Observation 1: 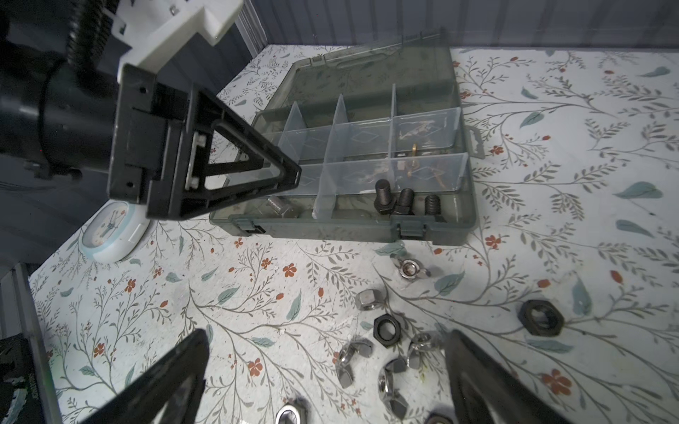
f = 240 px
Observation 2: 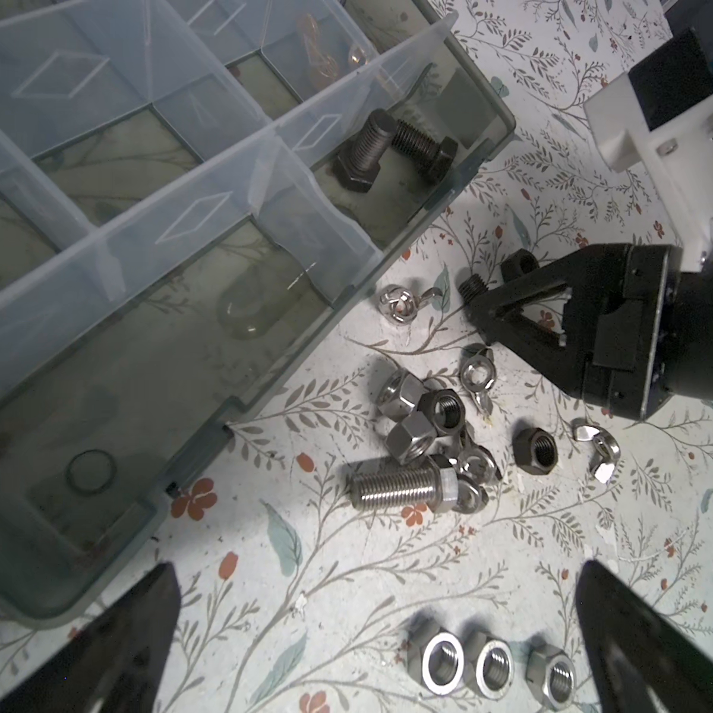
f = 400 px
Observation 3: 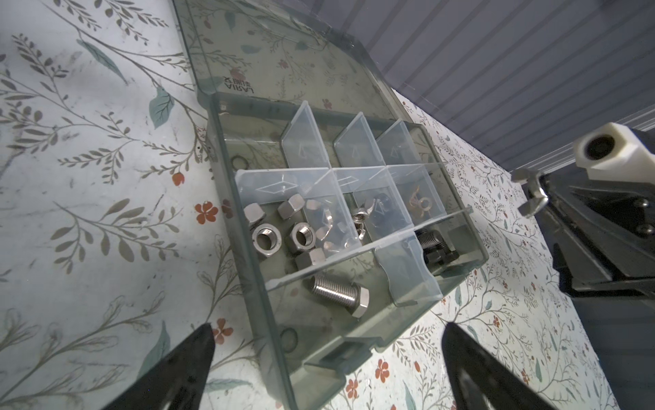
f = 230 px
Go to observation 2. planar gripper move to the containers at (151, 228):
7.5cm left and 6.3cm up.
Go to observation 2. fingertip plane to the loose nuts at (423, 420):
9.6cm.
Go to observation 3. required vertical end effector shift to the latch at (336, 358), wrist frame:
6.8cm down.
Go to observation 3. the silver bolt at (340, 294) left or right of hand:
Right.
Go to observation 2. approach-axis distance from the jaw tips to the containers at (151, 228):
7.4cm.
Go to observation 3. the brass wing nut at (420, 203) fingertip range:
22.5cm.
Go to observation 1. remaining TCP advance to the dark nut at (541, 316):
7.5cm.
